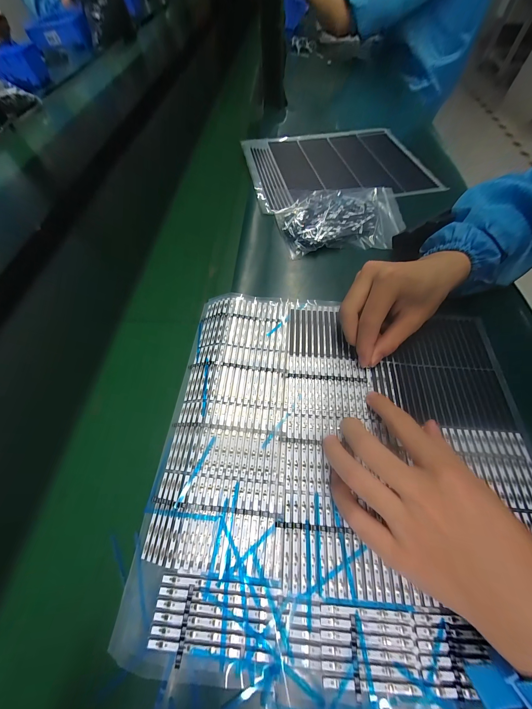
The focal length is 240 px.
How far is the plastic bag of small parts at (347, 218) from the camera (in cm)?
35.5
